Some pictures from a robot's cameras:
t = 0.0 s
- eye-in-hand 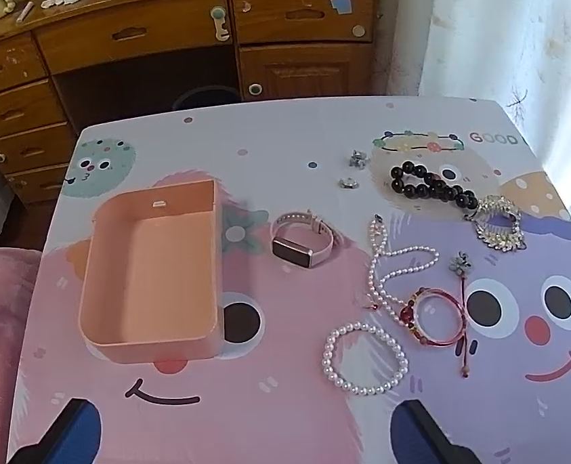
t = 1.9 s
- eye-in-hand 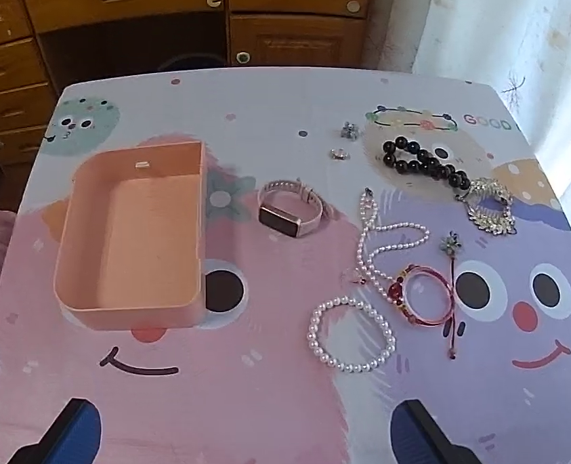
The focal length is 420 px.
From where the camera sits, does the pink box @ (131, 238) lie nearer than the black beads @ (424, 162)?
yep
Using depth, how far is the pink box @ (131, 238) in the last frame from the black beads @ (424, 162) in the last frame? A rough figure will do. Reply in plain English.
It's about 0.33 m.
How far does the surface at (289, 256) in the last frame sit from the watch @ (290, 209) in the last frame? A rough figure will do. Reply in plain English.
About 0.06 m apart.
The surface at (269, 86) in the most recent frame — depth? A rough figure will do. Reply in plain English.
Its depth is about 0.55 m.
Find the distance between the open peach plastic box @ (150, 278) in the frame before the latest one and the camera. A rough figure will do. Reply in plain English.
Depth: 0.42 m.
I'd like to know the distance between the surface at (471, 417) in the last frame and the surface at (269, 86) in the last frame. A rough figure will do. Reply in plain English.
It's about 0.47 m.
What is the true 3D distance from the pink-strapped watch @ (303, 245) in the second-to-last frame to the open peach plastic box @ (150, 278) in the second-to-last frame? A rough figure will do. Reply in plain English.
Somewhere around 0.17 m.
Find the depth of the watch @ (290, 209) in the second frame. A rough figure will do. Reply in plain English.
Close to 0.43 m.
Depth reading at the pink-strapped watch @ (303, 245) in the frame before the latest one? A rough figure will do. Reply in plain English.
0.44 m, roughly.
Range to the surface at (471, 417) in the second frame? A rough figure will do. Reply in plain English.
Maybe 0.32 m.
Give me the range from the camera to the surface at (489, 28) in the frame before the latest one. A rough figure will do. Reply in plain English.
The surface at (489, 28) in the frame before the latest one sits about 0.58 m away.
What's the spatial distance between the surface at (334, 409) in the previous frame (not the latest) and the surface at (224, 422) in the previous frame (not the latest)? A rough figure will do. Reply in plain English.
Around 0.10 m, point to point.
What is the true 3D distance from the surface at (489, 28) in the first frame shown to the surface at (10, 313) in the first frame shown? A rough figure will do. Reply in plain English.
Just about 0.94 m.
